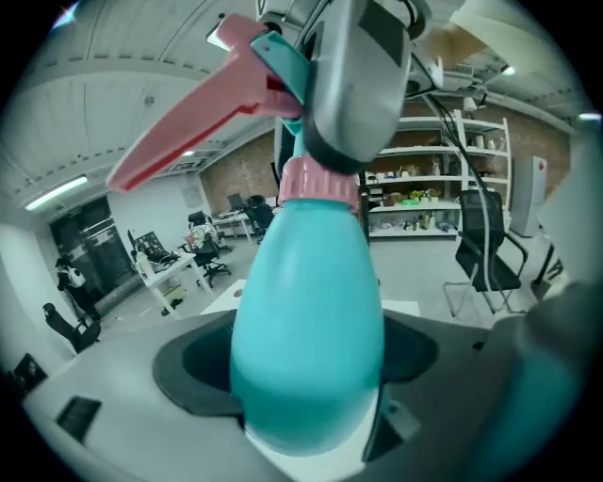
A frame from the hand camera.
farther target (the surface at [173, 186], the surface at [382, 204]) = surface at [173, 186]
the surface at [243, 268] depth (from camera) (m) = 2.51
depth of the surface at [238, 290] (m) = 0.65
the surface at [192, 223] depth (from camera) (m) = 2.25
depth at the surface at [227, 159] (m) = 3.56
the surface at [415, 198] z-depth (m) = 1.91
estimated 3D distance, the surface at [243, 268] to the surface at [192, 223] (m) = 1.28
